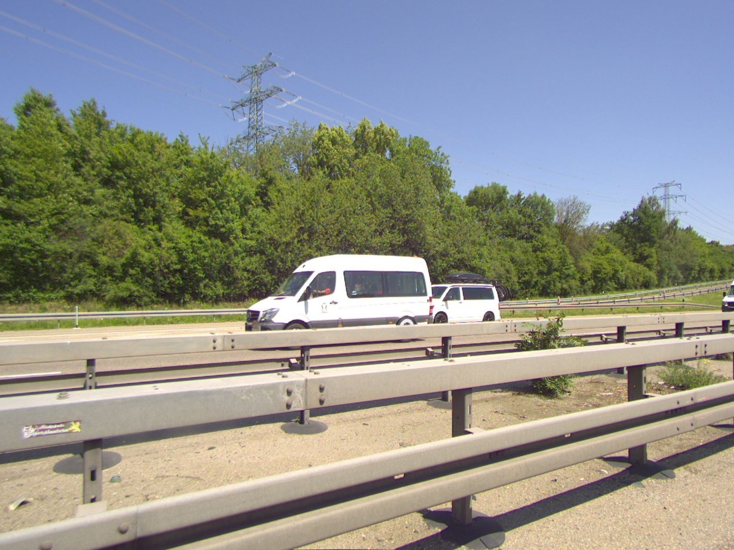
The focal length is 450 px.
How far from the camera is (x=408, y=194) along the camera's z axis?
1617 inches

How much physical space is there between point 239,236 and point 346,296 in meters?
21.5

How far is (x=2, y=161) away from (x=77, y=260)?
649 cm

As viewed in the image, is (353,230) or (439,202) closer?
(353,230)

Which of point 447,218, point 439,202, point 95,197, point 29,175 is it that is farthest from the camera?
point 447,218

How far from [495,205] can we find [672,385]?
5883 centimetres

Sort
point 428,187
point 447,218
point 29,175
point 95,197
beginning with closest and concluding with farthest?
point 29,175 < point 95,197 < point 428,187 < point 447,218

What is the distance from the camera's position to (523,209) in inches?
2480

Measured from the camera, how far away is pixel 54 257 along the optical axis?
25.4m

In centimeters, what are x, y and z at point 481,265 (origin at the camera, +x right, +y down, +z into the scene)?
(1213, -102, 4852)

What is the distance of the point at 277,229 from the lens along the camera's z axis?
3341 centimetres

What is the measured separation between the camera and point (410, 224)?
133ft

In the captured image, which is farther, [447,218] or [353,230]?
[447,218]

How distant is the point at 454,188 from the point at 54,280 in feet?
146

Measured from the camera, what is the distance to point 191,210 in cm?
3156

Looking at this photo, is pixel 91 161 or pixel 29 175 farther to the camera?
pixel 91 161

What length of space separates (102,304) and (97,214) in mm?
6917

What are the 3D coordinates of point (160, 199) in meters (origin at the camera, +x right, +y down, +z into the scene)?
(-14.11, -5.01, 30.28)

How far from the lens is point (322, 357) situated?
10123 mm

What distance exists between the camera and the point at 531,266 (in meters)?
59.0

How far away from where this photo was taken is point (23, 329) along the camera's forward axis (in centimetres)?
1896

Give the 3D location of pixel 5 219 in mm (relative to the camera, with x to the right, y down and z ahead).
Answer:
(-19668, -2905, 23656)

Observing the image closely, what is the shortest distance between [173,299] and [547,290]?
162 feet
